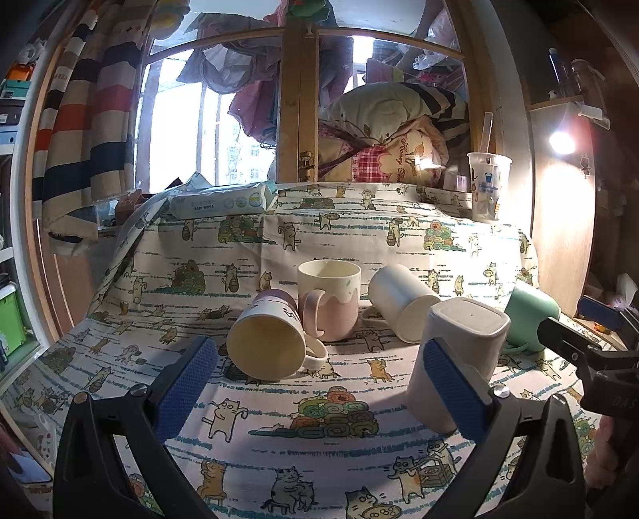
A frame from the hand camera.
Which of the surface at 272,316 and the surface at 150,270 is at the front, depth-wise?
the surface at 272,316
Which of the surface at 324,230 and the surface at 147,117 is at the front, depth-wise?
the surface at 324,230
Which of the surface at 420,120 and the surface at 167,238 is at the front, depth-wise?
the surface at 167,238
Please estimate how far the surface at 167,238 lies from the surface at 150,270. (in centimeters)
~7.5 cm
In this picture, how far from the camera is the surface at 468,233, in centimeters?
~45.1 cm
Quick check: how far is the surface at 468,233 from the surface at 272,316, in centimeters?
~44.6 cm
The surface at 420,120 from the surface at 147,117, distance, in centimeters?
~133.4 cm
